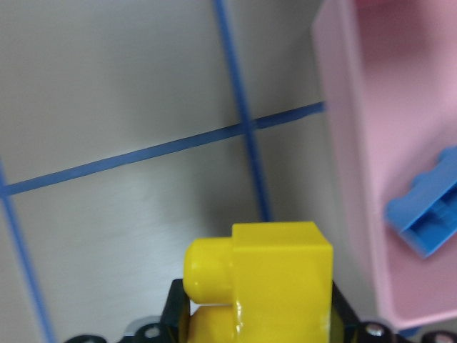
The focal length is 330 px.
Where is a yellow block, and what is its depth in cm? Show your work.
Location: (270, 271)
Edge pixels: (184, 282), (330, 282)
Apparent size = 330 - 184 = 146 px
Real size: about 5.9 cm
Distance = focal length * real size / apparent size = 330 * 5.9 / 146 = 13.3 cm
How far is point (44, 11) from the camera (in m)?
0.29
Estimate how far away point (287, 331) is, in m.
0.13
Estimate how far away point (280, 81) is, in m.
0.29
